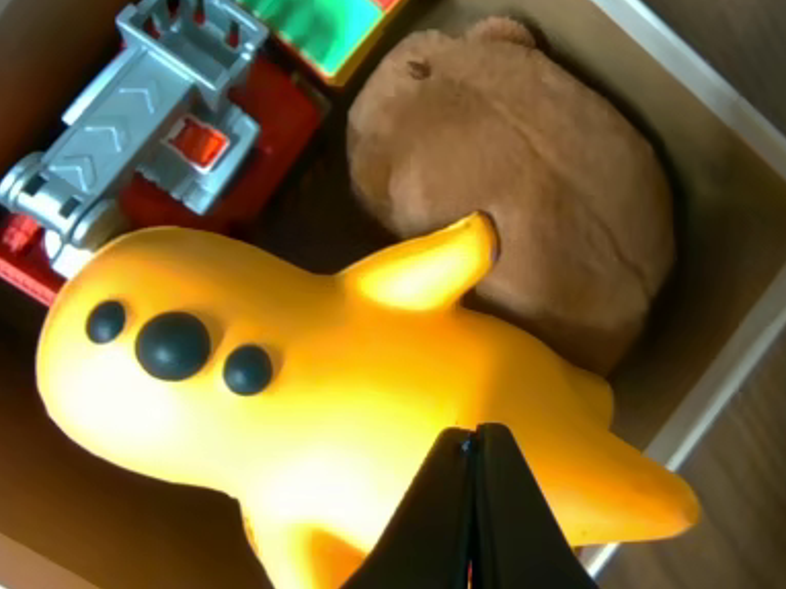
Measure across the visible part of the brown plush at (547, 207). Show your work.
Actual size: about 10.1 cm
Edge pixels: (383, 62), (652, 300)
Apparent size = sqrt((652 - 383)^2 + (300 - 62)^2) = 359 px
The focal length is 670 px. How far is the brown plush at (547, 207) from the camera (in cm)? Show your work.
Depth = focal length * actual size / apparent size = 670 * 10.1 / 359 = 18.8 cm
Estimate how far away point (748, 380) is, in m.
0.283
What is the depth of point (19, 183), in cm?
14.5
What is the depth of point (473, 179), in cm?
18.1
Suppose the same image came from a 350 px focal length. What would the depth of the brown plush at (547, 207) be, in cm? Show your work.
Depth = focal length * actual size / apparent size = 350 * 10.1 / 359 = 9.8 cm
